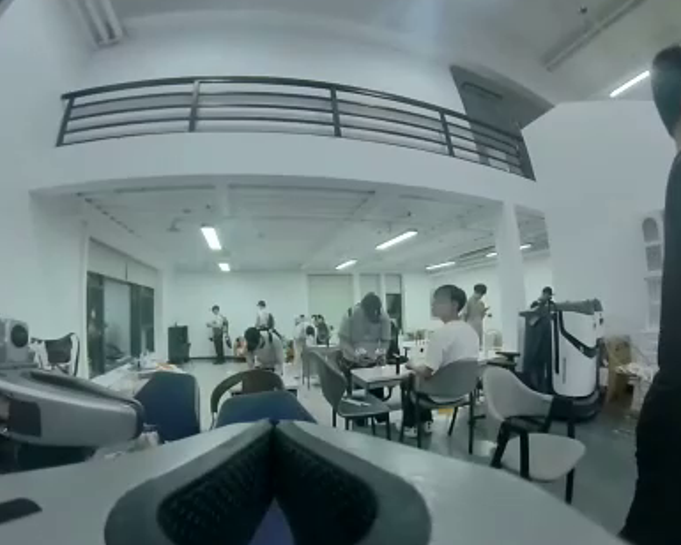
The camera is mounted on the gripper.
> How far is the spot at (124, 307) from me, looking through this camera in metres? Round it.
4.2 m.
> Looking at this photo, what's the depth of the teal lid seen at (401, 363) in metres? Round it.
Not in this picture.
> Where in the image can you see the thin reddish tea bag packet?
Not found.
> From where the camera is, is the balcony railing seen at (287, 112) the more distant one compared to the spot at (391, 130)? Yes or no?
No.
